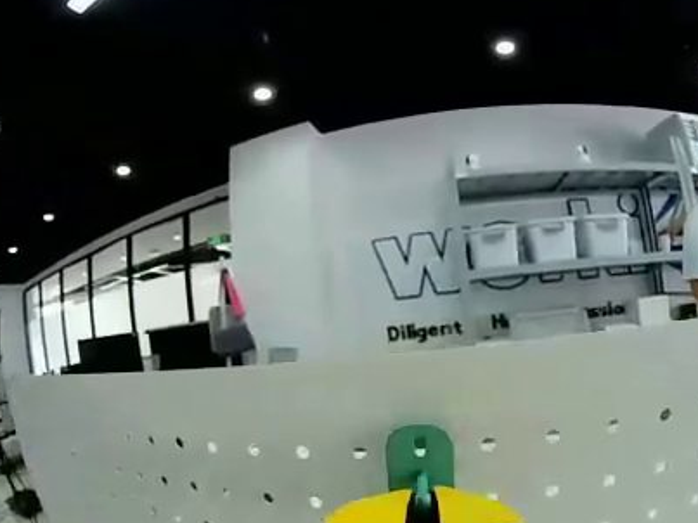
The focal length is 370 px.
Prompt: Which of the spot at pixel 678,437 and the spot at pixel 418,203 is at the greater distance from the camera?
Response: spot at pixel 418,203

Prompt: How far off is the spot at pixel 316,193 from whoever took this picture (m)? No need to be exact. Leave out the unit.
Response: 2.7

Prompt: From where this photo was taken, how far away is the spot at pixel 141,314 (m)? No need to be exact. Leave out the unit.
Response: 3.9

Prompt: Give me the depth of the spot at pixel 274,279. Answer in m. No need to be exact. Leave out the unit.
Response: 2.6

